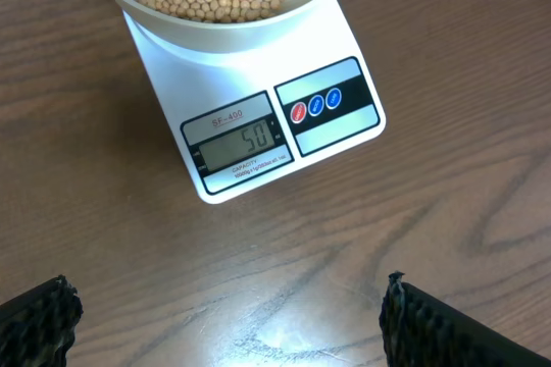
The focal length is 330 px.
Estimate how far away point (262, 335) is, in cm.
24.0
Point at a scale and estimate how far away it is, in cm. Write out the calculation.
Position in the image: (271, 106)
Edge pixels: (164, 112), (352, 34)
Size in pixels = √((352 - 164)² + (112 - 34)²) = 204 px
Physical size ≈ 14.9 cm
Distance = focal length × physical size / size in pixels = 330 × 14.9 / 204 = 24.1 cm
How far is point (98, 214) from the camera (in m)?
0.242
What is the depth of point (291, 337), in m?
0.241
